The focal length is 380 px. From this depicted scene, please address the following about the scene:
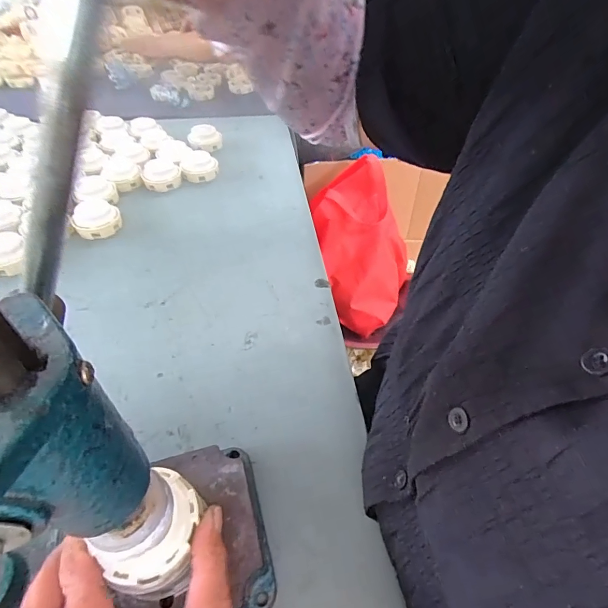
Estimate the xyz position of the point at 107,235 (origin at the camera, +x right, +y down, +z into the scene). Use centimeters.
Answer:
(-27.9, -9.8, 54.7)

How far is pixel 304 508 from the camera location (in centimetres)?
30.2

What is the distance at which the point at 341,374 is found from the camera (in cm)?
39.8

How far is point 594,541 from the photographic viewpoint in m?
0.14

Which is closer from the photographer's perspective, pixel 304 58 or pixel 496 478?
pixel 496 478

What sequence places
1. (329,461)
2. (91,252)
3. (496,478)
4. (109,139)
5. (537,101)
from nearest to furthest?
(496,478), (537,101), (329,461), (91,252), (109,139)

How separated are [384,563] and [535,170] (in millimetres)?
273

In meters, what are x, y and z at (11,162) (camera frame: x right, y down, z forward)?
(-0.488, -0.235, 0.639)

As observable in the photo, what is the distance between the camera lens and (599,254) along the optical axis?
0.17 m

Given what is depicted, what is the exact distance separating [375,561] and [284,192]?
1.738 feet

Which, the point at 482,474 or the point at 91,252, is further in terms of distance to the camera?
the point at 91,252

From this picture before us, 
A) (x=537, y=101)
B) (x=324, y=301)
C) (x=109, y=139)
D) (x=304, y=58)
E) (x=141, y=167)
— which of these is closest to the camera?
(x=537, y=101)

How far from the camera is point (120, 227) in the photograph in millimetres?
556

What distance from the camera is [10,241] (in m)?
0.49

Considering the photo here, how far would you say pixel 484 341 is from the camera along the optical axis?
19.5 centimetres

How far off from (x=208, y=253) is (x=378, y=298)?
482 mm

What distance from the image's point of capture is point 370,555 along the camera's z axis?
27.7cm

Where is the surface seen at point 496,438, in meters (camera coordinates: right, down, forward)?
(0.091, 0.063, 0.180)

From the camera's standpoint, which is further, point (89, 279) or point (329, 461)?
point (89, 279)

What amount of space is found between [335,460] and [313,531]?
0.06 metres

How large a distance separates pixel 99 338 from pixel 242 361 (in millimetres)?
159

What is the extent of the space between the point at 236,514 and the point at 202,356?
0.17 metres

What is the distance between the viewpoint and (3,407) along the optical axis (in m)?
0.11
